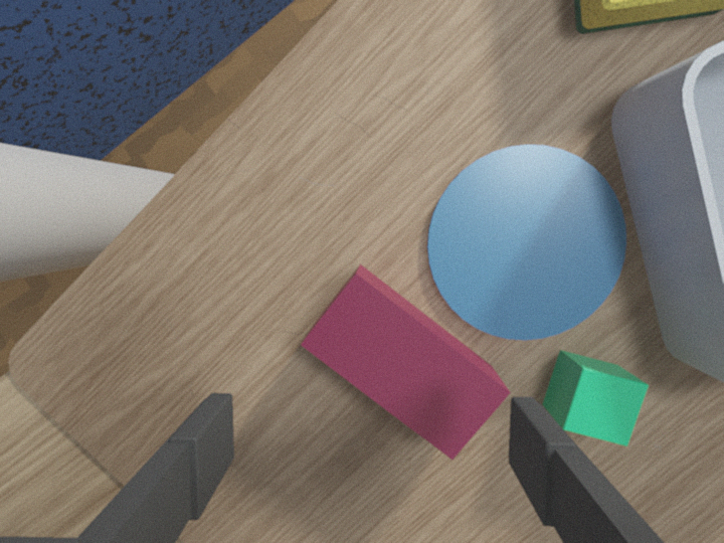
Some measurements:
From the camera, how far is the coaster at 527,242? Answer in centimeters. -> Roughly 23.9 centimetres from the viewpoint.
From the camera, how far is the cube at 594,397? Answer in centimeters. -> Roughly 22.0 centimetres from the viewpoint.
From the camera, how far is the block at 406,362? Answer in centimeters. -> Roughly 21.3 centimetres from the viewpoint.
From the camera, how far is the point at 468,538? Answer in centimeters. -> Roughly 26.3 centimetres from the viewpoint.
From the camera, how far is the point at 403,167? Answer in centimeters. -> Roughly 24.1 centimetres from the viewpoint.
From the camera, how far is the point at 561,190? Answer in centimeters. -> Roughly 23.5 centimetres from the viewpoint.
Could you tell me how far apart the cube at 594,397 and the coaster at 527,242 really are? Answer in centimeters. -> Straight line: 7.7 centimetres.
